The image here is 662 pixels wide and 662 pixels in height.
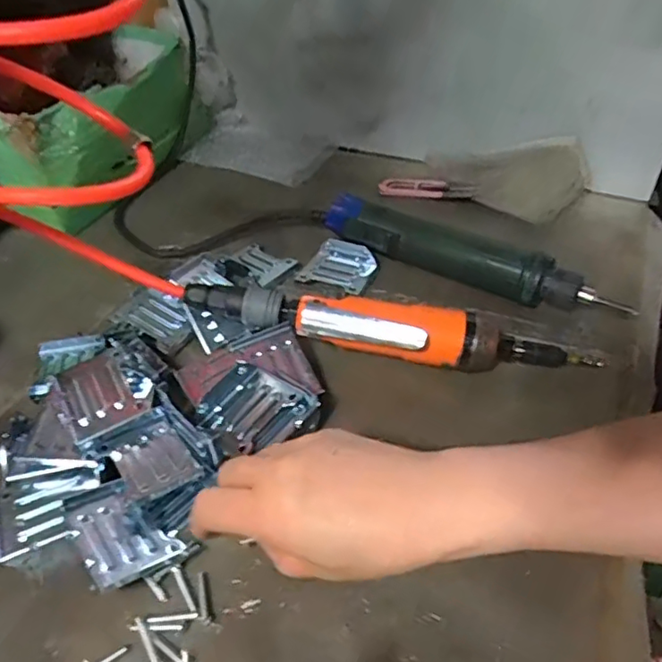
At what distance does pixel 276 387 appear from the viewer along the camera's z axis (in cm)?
37.6

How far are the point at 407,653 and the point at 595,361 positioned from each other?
236 mm

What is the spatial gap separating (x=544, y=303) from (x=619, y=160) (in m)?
0.227

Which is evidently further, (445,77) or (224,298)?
(445,77)

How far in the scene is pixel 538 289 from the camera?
0.449m

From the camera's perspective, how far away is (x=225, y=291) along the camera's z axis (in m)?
0.414

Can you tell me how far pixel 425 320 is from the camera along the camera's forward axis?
15.62 inches

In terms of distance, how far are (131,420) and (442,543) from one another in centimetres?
20.1

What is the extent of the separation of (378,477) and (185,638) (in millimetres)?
129

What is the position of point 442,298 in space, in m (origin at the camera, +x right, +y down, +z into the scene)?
(0.091, -0.027, 0.478)

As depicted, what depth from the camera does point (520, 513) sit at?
0.254 meters

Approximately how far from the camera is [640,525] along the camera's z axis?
26.5cm

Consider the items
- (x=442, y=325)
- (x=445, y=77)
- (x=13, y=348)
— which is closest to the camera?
(x=442, y=325)

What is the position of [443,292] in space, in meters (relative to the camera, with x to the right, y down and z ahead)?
(0.093, -0.032, 0.483)

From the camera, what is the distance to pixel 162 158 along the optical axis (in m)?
0.646

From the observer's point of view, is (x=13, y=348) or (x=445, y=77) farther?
(x=445, y=77)

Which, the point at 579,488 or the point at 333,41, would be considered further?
the point at 333,41

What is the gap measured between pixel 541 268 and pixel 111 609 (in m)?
0.367

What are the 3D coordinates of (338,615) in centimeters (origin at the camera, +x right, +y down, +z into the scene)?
(0.4, 14.4, 29.4)

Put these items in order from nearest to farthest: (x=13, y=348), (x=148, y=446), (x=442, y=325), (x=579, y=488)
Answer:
(x=579, y=488) < (x=148, y=446) < (x=442, y=325) < (x=13, y=348)

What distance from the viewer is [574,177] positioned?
55.9 cm

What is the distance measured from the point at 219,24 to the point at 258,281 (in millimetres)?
332

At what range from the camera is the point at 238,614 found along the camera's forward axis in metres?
0.297
